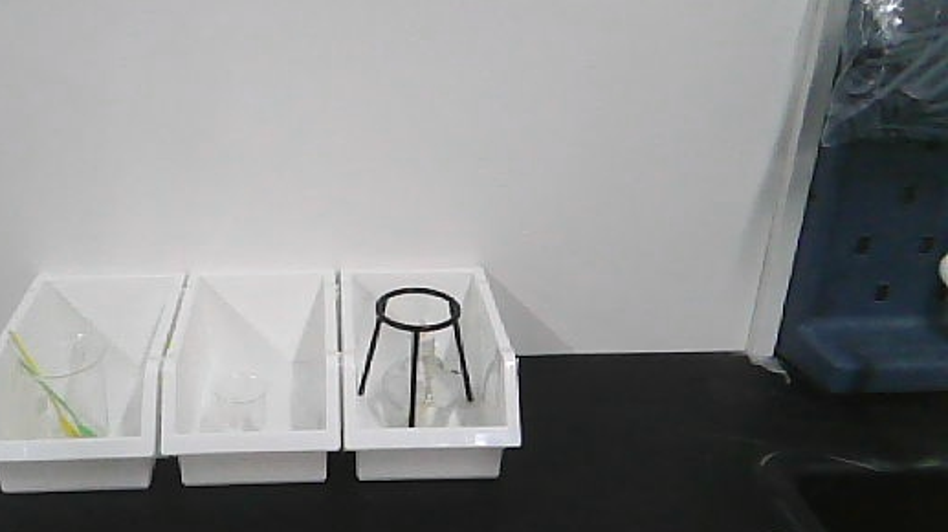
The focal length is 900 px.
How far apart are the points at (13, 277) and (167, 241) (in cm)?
17.1
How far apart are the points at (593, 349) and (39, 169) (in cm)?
62.2
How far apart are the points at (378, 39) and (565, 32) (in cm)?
18.1
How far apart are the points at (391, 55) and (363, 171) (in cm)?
11.9
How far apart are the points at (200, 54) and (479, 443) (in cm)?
44.7
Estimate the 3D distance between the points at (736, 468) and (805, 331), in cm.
22.5
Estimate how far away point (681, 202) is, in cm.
95.5
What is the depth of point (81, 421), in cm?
87.4
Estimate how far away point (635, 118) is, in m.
0.908
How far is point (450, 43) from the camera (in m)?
0.870
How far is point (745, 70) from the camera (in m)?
0.900
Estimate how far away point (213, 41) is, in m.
0.859
